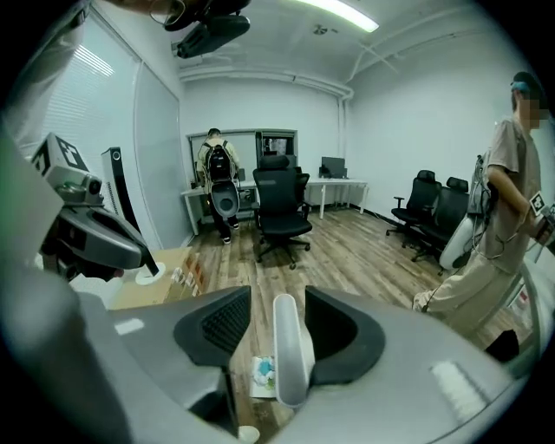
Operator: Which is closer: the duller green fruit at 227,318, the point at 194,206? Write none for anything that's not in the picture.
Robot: none
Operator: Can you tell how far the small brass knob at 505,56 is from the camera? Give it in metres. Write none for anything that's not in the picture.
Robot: none
Operator: How far away from the viewer does the point at 284,142 sit? Give it in metres.
Robot: 2.73
Operator: At which pixel can you see the floor, and how far away, in metres? Write none for anything that's not in the picture.
Robot: 346,251, 1.60 m
